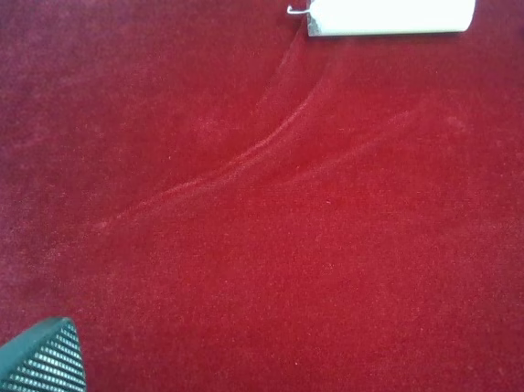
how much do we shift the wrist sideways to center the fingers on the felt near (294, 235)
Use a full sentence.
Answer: The lateral move that lines the hand up with the felt near (294, 235) is 0.001m left.
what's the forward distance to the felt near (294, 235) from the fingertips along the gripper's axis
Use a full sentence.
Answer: Looking down the gripper's axis, the fingertips are behind the felt near (294, 235) by 0.282m.
